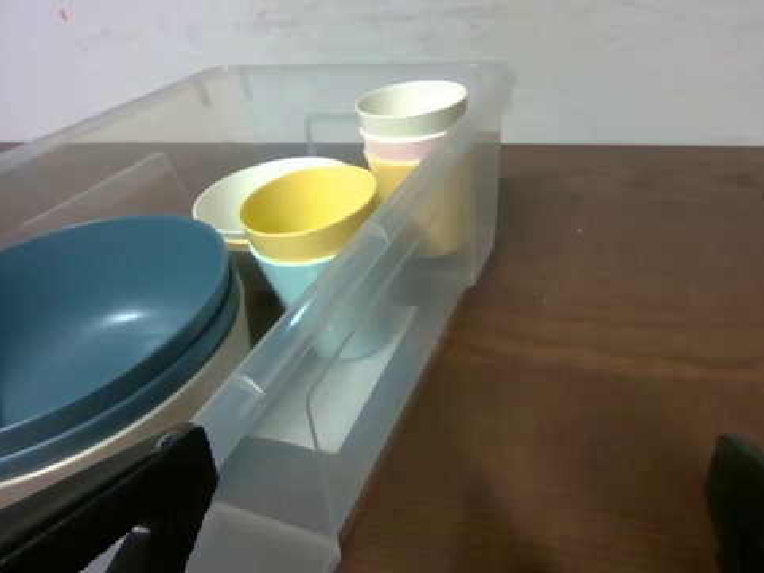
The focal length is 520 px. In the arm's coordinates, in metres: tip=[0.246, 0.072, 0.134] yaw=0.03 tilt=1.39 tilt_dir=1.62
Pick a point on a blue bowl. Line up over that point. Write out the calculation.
Blue bowl: at (80, 309)
Going straight down, the gripper lands: below the image
Offset right in the image ≈ -0.237 m
Offset up in the image ≈ 0.185 m
Image right, in the arm's axes = (cos(yaw), sin(yaw)) = (cos(0.03), sin(0.03)) = (1.000, 0.030)
Image up, in the arm's axes = (-sin(yaw), cos(yaw)) = (-0.030, 1.000)
Move = offset right × image right + offset up × image up = -0.237 × (1.000, 0.030) + 0.185 × (-0.030, 1.000) = (-0.243, 0.178) m
New position = tip + move = (0.246, 0.072) + (-0.243, 0.178) = (0.003, 0.250) m
Length of the move = √((-0.243)² + 0.178²) = 0.301 m
Lined up to begin with (within 0.02 m)? 0.301 ≥ 0.02, so no
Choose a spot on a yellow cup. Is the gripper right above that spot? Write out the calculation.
Yellow cup: at (306, 212)
Going straight down, the gripper lands: below the image
Offset right in the image ≈ -0.092 m
Offset up in the image ≈ 0.212 m
Image right, in the arm's axes = (cos(yaw), sin(yaw)) = (cos(0.03), sin(0.03)) = (1.000, 0.030)
Image up, in the arm's axes = (-sin(yaw), cos(yaw)) = (-0.030, 1.000)
Move = offset right × image right + offset up × image up = -0.092 × (1.000, 0.030) + 0.212 × (-0.030, 1.000) = (-0.098, 0.209) m
New position = tip + move = (0.246, 0.072) + (-0.098, 0.209) = (0.148, 0.281) m
Length of the move = √((-0.098)² + 0.209²) = 0.231 m
Lined up (within 0.02 m)? 0.231 ≥ 0.02, so no
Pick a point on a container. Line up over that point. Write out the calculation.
Container: at (300, 416)
Going straight down, the gripper lands: below the image
Offset right in the image ≈ -0.055 m
Offset up in the image ≈ 0.055 m
Image right, in the arm's axes = (cos(yaw), sin(yaw)) = (cos(0.03), sin(0.03)) = (1.000, 0.030)
Image up, in the arm's axes = (-sin(yaw), cos(yaw)) = (-0.030, 1.000)
Move = offset right × image right + offset up × image up = -0.055 × (1.000, 0.030) + 0.055 × (-0.030, 1.000) = (-0.057, 0.053) m
New position = tip + move = (0.246, 0.072) + (-0.057, 0.053) = (0.189, 0.125) m
Length of the move = √((-0.057)² + 0.053²) = 0.078 m
Lined up to begin with (within 0.02 m)? 0.078 ≥ 0.02, so no
